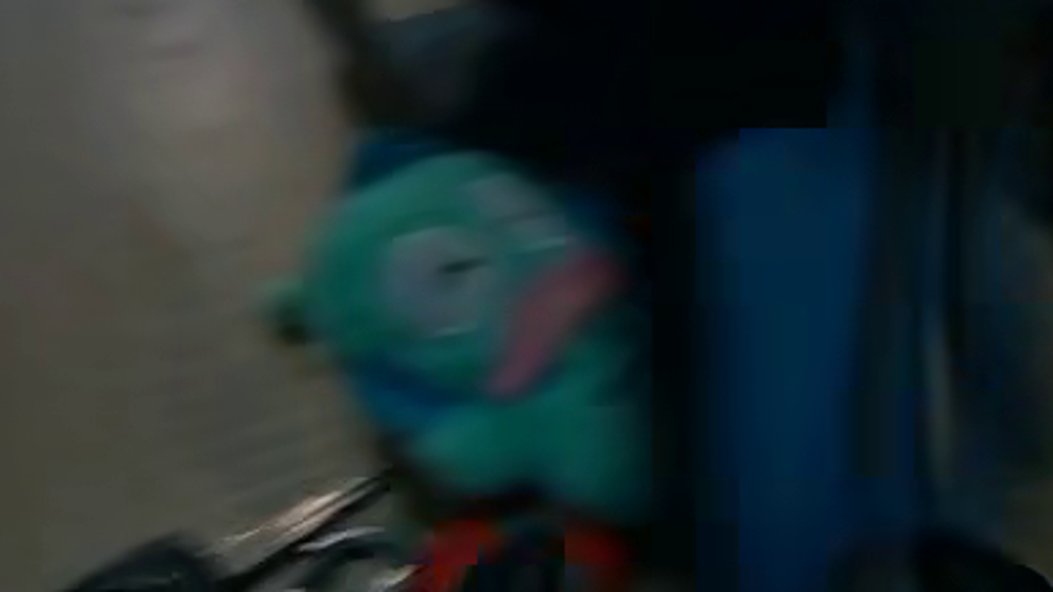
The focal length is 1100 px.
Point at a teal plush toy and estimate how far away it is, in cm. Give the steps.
Pixel: (462, 285)
Edges: (316, 234), (646, 422)
Size in pixels = sqrt((646 - 316)^2 + (422 - 234)^2) = 380 px
Real size: about 8.4 cm
Distance = focal length * real size / size in pixels = 1100 * 8.4 / 380 = 24.3 cm
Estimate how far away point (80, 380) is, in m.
0.268
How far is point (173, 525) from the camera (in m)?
0.245
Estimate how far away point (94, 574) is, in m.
0.229
